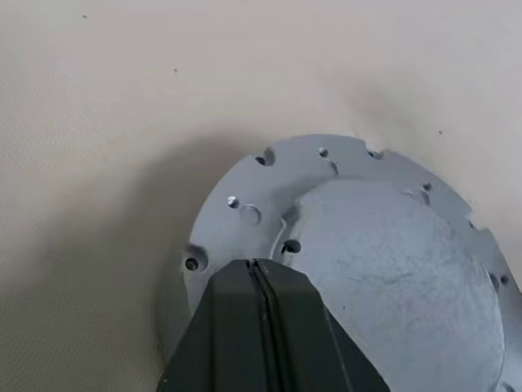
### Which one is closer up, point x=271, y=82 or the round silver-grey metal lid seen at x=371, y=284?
the round silver-grey metal lid seen at x=371, y=284

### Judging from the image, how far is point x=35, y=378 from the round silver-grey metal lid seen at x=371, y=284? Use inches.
~3.1 inches

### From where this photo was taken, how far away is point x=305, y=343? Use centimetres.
The camera is 6.6 centimetres from point x=305, y=343.

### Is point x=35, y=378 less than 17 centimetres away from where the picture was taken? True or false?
True.

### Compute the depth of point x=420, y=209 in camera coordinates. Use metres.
0.132 metres, roughly.

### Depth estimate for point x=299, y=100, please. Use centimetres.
The camera is 20.1 centimetres from point x=299, y=100.

